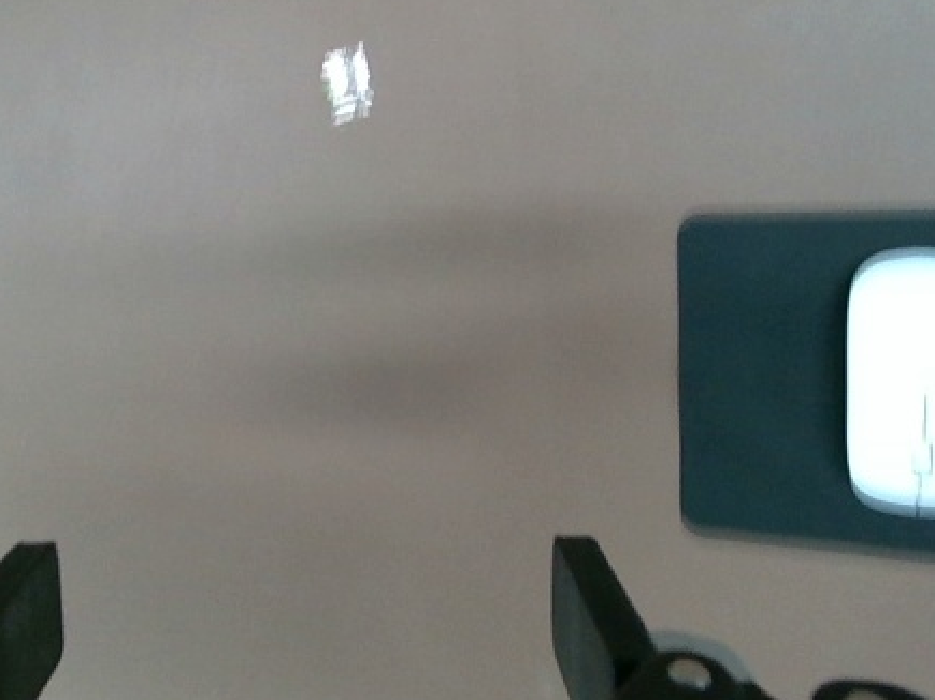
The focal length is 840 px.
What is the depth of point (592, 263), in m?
0.41
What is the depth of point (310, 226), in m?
0.47
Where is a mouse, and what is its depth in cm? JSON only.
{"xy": [927, 321], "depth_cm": 35.1}
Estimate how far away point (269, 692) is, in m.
0.53
